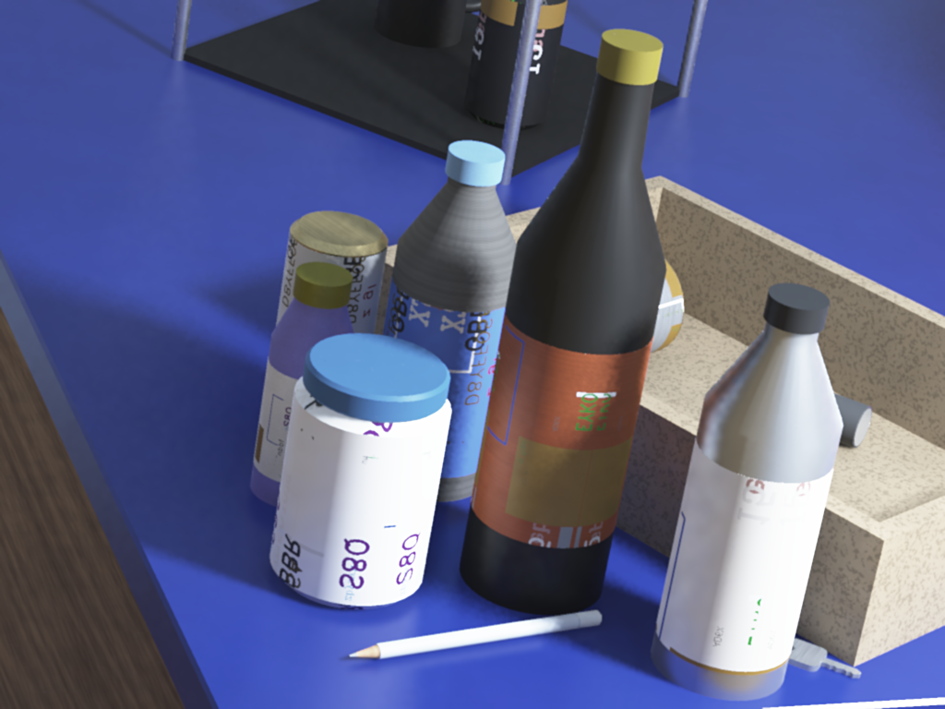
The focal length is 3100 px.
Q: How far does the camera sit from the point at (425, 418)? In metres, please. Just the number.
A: 1.5
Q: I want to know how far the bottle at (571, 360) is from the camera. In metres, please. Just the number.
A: 1.5
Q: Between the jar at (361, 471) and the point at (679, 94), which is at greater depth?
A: point at (679, 94)
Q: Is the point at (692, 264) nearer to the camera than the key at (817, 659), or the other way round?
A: key at (817, 659)
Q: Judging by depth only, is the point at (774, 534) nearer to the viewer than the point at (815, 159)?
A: Yes
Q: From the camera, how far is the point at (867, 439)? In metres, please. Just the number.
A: 1.8
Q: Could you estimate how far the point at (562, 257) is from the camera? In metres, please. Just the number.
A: 1.5
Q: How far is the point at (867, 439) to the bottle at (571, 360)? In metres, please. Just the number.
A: 0.4
